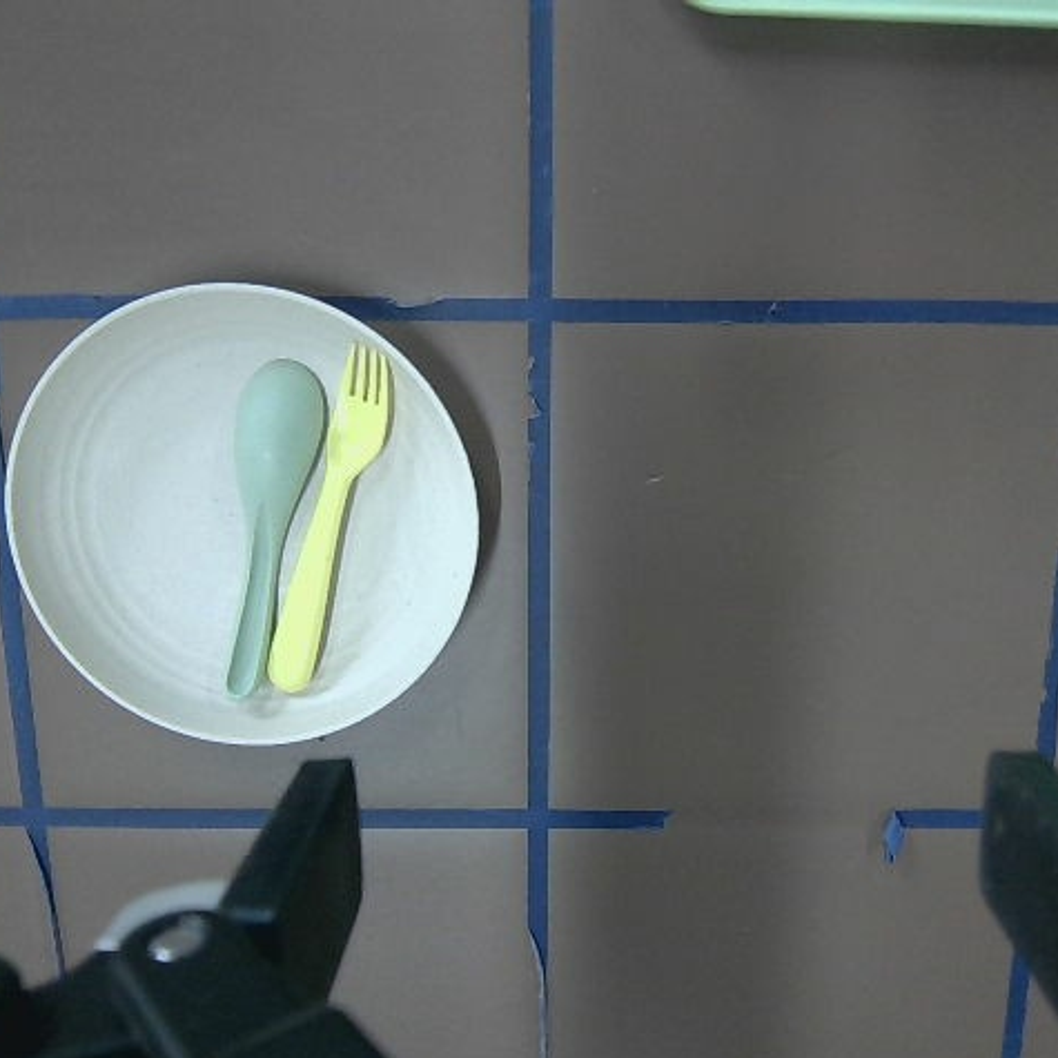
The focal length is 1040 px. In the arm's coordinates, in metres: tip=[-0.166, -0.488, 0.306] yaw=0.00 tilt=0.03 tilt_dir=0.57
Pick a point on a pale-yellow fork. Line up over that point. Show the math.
Pale-yellow fork: at (332, 546)
Where the gripper would land: (614, 489)
Error right in the image ≈ -0.123 m
Error up in the image ≈ -0.022 m
Image right, in the arm's axes = (cos(yaw), sin(yaw)) = (cos(0.00), sin(0.00)) = (1.000, 0.000)
Image up, in the arm's axes = (-sin(yaw), cos(yaw)) = (0.000, 1.000)
Move = error right · image right + error up · image up = -0.123 · (1.000, 0.000) + (-0.022) · (0.000, 1.000) = (-0.123, -0.022) m
Target = tip + move = (-0.166, -0.488) + (-0.123, -0.022) = (-0.289, -0.510) m
Distance to move = √((-0.123)² + (-0.022)²) = 0.125 m
Lined up before moving (within 0.02 m)? 0.125 ≥ 0.02, so no
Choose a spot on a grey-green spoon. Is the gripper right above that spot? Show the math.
Grey-green spoon: at (266, 504)
Where the gripper would land: (614, 489)
Error right in the image ≈ -0.150 m
Error up in the image ≈ -0.003 m
Image right, in the arm's axes = (cos(yaw), sin(yaw)) = (cos(0.00), sin(0.00)) = (1.000, 0.000)
Image up, in the arm's axes = (-sin(yaw), cos(yaw)) = (0.000, 1.000)
Move = error right · image right + error up · image up = -0.150 · (1.000, 0.000) + (-0.003) · (0.000, 1.000) = (-0.150, -0.003) m
Target = tip + move = (-0.166, -0.488) + (-0.150, -0.003) = (-0.316, -0.491) m
Distance to move = √((-0.150)² + (-0.003)²) = 0.150 m
Lined up (within 0.02 m)? 0.150 ≥ 0.02, so no
